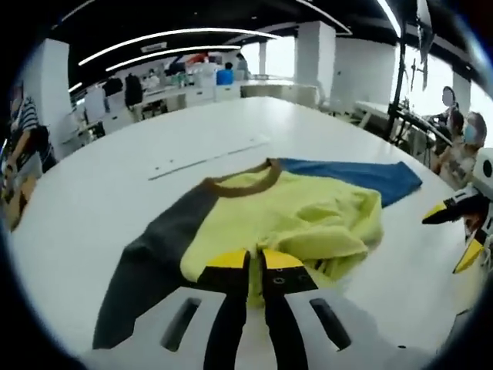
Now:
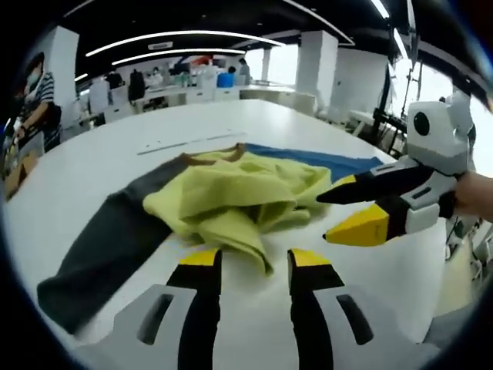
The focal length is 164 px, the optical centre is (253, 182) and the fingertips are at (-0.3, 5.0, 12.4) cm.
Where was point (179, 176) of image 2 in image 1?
[210, 215]
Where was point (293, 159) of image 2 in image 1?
[336, 178]
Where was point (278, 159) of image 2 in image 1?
[319, 178]
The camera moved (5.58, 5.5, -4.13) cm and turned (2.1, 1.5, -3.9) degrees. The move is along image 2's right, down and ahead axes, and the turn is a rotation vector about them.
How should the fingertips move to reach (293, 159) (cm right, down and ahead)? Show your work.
Match in image 1: (336, 178)
Lens distortion: too large to triangulate
Depth by eye ≈ 30.7 cm
Right of the camera ≈ 7.8 cm
Down from the camera ≈ -4.4 cm
From the fingertips = (right, down, depth) - fingertips = (7.8, -4.4, 30.7) - (-0.3, 5.0, 12.4) = (8.1, -9.4, 18.3) cm
If I closed now, would that point be between the fingertips? no
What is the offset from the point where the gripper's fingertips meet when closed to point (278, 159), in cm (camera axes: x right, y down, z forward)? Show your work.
Match in image 1: (319, 178)
Lens distortion: too large to triangulate
Depth by eye ≈ 28.5 cm
Right of the camera ≈ 4.5 cm
Down from the camera ≈ -4.2 cm
From the fingertips = (right, down, depth) - fingertips = (4.5, -4.2, 28.5) - (-0.3, 5.0, 12.4) = (4.8, -9.2, 16.1) cm
If I closed now, would that point be between the fingertips? no
